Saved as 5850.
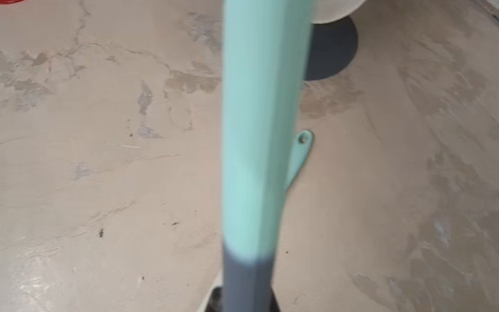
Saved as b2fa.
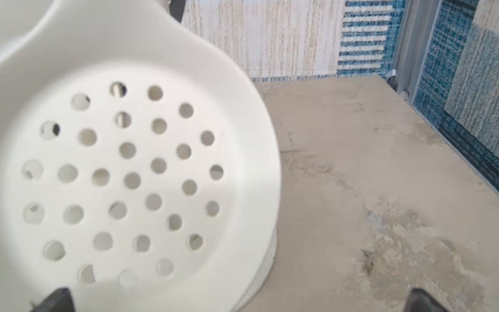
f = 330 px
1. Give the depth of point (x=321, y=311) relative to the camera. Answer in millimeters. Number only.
233
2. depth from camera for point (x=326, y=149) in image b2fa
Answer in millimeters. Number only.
366
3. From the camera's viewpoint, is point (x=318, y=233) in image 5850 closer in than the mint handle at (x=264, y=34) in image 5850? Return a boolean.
False
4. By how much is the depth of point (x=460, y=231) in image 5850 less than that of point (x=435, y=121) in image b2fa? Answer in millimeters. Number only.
159
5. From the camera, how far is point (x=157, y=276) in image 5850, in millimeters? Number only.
293
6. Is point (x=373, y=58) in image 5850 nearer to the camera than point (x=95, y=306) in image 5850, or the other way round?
point (x=95, y=306) in image 5850
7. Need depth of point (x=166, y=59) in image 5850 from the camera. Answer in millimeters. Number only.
390
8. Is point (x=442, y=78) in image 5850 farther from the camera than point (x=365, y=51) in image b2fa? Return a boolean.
False
